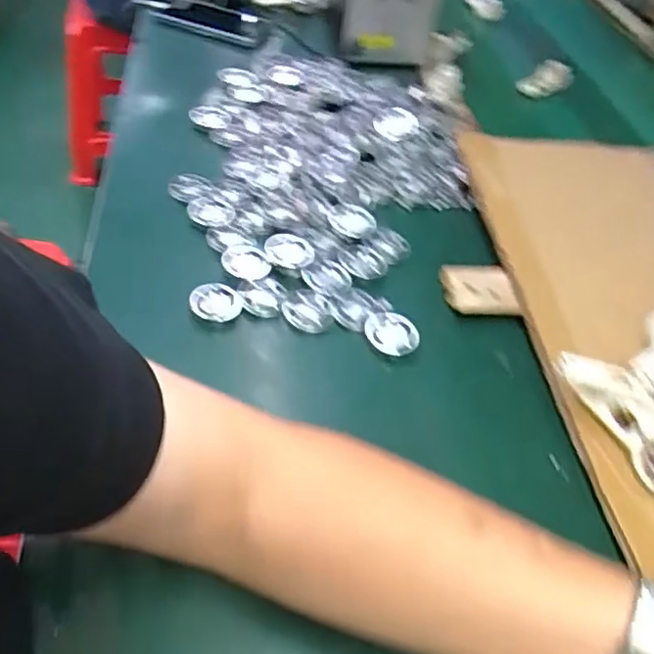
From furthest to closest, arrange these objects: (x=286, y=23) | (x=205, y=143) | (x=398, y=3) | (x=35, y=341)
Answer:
(x=286, y=23) > (x=398, y=3) > (x=205, y=143) > (x=35, y=341)

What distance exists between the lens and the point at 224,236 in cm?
55.2

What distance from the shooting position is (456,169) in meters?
0.667

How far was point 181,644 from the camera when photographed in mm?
321

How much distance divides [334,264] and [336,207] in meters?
0.080

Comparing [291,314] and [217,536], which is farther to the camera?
[291,314]

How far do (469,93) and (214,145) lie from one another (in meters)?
0.571

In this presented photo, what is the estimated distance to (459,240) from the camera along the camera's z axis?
0.608 m

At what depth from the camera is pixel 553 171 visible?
656mm

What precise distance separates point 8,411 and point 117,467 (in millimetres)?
52

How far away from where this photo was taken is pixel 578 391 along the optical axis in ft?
1.477

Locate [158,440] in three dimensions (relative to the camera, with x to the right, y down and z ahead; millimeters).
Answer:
(-74, 49, 259)

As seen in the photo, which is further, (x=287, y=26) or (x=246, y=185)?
(x=287, y=26)

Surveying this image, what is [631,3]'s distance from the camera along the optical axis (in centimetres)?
126.9

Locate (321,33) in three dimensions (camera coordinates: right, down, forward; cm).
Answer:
(-1.0, -44.9, 91.3)

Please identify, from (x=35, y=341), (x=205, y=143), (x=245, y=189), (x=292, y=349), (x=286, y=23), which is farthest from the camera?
(x=286, y=23)

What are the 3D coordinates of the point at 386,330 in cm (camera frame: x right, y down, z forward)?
(4.7, 0.2, 50.0)

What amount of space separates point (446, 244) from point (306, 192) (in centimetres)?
14.7

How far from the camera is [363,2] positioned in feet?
2.710

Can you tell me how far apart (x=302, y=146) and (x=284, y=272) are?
0.195m

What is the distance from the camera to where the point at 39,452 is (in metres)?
0.215

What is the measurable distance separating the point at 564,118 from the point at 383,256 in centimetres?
67.8

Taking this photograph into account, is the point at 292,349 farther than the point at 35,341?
Yes
